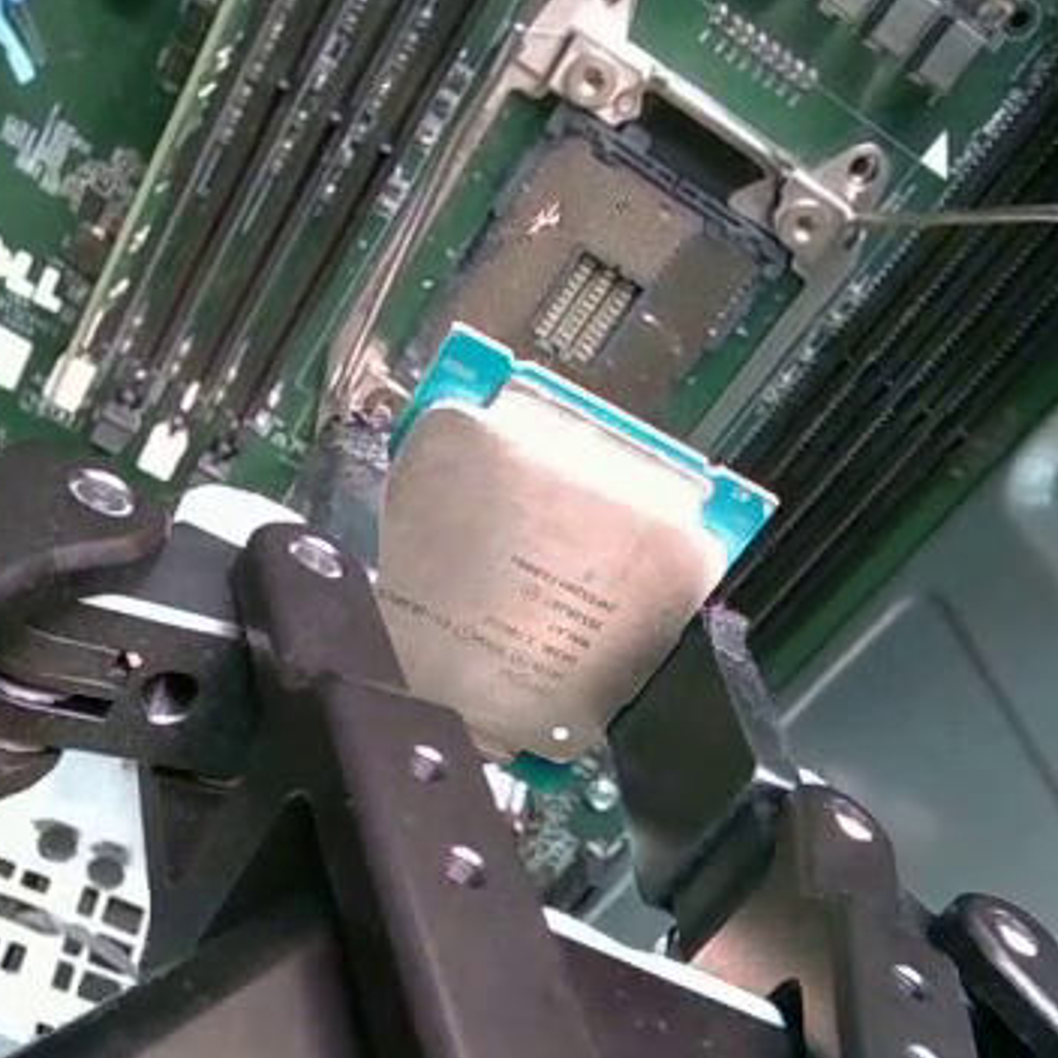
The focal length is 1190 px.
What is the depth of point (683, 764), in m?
0.138
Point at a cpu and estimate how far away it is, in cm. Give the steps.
Pixel: (536, 566)
Opposite edges: (386, 481), (673, 645)
Size in pixels = √((673 - 386)² + (645 - 481)²) = 331 px
True size ≈ 4.2 cm
Depth = focal length × true size / size in pixels = 1190 × 4.2 / 331 = 15.1 cm
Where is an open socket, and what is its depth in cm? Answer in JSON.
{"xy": [611, 281], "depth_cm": 22.3}
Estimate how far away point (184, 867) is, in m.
0.105
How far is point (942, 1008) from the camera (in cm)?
9.3
